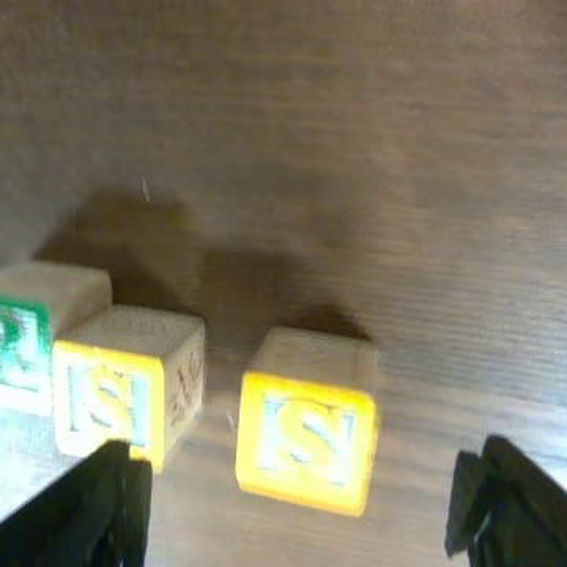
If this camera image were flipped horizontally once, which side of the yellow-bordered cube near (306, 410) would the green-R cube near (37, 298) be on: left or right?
right
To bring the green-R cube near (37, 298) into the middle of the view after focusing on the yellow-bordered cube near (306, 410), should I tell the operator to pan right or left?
left
